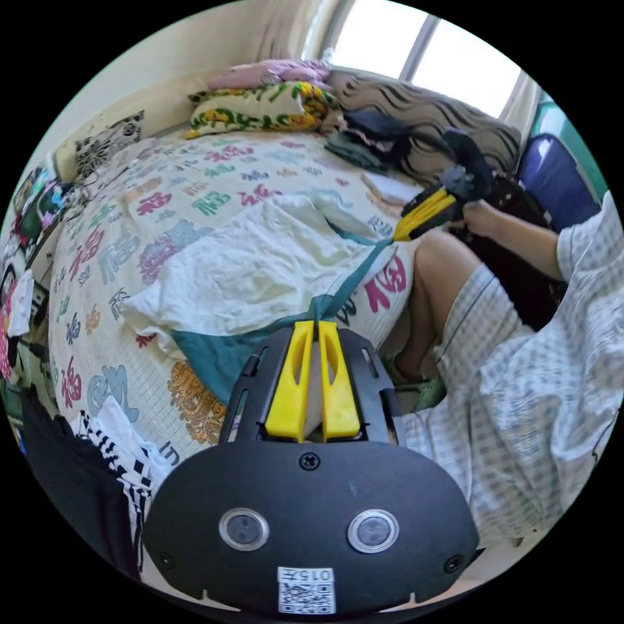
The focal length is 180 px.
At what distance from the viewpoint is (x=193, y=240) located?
35.0 centimetres

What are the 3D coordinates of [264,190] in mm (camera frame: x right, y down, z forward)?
(-151, -381, 452)

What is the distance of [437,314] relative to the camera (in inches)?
16.62

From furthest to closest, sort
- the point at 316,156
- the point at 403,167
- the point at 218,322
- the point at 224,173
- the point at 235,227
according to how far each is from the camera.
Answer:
the point at 403,167, the point at 316,156, the point at 224,173, the point at 235,227, the point at 218,322

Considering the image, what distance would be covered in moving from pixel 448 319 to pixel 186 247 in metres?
0.63

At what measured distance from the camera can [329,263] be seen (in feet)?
1.26

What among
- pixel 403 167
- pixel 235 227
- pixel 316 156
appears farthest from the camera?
pixel 403 167

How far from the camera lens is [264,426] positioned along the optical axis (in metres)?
0.06

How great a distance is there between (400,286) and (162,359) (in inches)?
21.33

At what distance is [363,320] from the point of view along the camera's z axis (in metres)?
0.35

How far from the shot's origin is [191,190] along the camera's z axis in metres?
0.42

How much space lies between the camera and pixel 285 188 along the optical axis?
0.47m

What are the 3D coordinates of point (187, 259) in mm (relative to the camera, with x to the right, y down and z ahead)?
(-274, -128, 325)

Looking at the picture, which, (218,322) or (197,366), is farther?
(218,322)

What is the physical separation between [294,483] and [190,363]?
0.28 m

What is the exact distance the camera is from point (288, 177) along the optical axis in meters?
0.51

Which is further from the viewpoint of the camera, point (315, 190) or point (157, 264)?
point (315, 190)

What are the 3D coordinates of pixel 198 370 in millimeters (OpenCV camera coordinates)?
(-177, 79, 238)

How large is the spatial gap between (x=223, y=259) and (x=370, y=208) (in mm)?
464

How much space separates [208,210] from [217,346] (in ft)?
1.26

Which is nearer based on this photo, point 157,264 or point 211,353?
point 211,353

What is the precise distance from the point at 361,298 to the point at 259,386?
32.9 centimetres

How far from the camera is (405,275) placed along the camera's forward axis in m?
0.45
